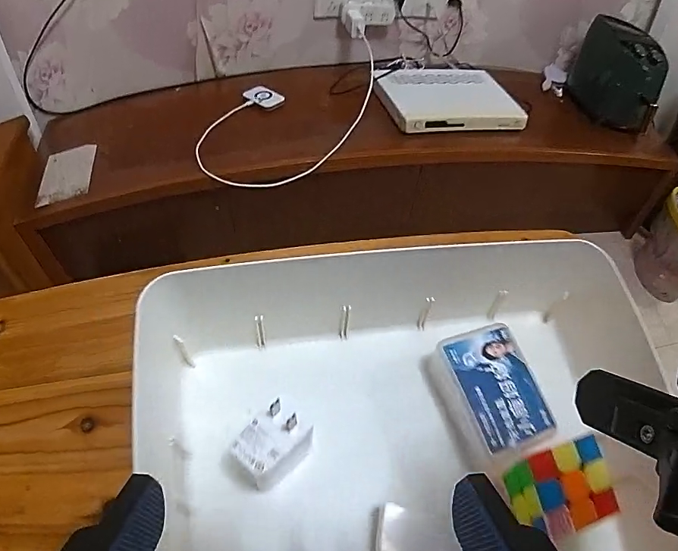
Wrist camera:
Question: distance camera pixel (383, 493)
(A) 0.394 metres
(B) 0.590 metres
(C) 0.884 metres
(D) 0.263 metres
Answer: D

Question: Distance of pixel (439, 421) from the lens?
(A) 0.295 metres
(B) 0.478 metres
(C) 0.182 metres
Answer: A

Question: how far away is pixel (480, 52) from the camera in this shot
(A) 1.874 metres
(B) 0.736 metres
(C) 0.461 metres
(D) 1.174 metres
Answer: D

Question: From this vantage point, how far off is pixel (384, 20)?
(A) 0.544 metres
(B) 0.289 metres
(C) 1.925 metres
(D) 1.023 metres
Answer: D

Question: Say which is nearer to the lens: pixel (118, 412) or pixel (92, 70).
(A) pixel (118, 412)
(B) pixel (92, 70)
Answer: A

